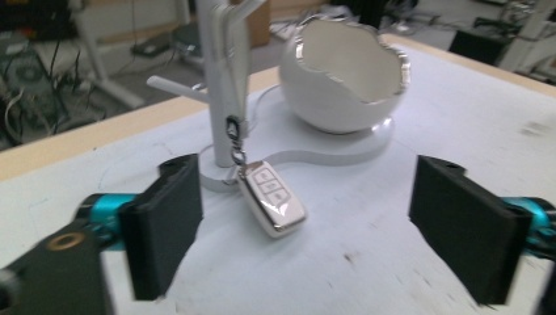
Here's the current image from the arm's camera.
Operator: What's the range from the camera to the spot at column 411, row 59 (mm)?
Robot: I'd estimate 539 millimetres.
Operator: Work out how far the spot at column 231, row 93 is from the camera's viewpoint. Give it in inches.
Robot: Roughly 8.6 inches from the viewpoint.
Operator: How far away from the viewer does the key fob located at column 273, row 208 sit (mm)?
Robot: It's 224 millimetres away.
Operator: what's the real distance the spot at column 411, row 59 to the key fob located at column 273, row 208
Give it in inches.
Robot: Around 18.3 inches.
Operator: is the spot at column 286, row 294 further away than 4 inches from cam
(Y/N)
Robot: Y.
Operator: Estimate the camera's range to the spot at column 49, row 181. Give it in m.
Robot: 0.256 metres from the camera.
